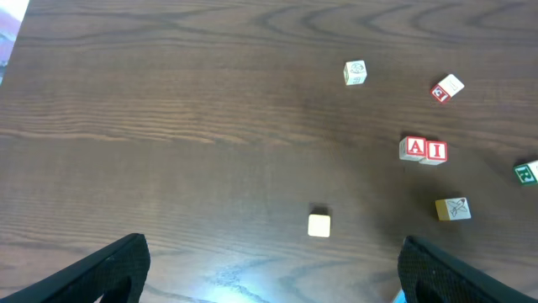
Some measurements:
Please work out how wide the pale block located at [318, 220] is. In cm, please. 3.0
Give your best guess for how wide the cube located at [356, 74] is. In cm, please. 3.5
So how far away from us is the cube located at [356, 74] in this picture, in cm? 45.5
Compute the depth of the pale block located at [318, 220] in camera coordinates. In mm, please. 400
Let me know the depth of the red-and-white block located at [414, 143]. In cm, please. 41.5
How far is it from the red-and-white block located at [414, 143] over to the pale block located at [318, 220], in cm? 18.7
